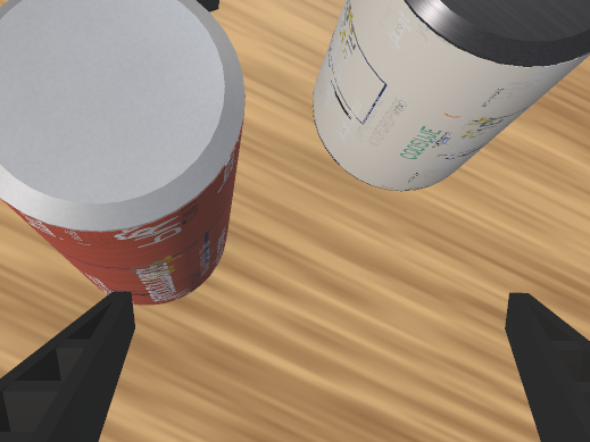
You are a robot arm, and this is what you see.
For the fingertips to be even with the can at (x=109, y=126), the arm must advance 0.018 m.
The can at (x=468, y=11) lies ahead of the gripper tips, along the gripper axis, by 0.058 m.
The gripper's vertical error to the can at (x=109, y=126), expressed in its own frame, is 0.028 m up.
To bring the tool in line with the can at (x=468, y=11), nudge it right.
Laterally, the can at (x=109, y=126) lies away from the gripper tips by 0.038 m left.
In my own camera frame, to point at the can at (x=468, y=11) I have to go up.
